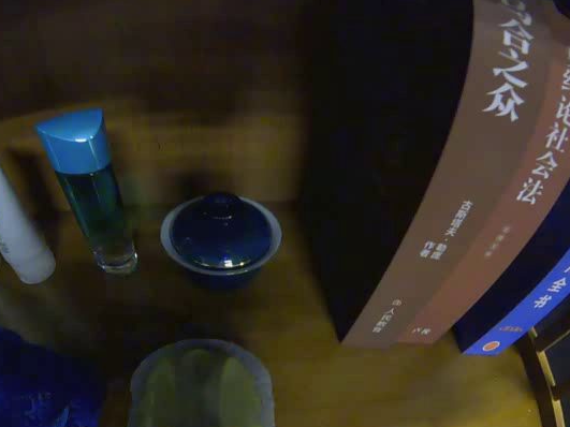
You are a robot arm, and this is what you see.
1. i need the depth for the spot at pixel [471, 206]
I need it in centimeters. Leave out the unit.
12.8
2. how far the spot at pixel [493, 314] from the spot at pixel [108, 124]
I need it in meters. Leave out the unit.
0.305
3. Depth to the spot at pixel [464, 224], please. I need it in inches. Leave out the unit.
5.3
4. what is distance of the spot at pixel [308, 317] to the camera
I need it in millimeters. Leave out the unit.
223
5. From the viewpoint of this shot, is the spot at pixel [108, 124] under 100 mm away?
No.
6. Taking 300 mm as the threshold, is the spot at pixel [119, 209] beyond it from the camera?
No.
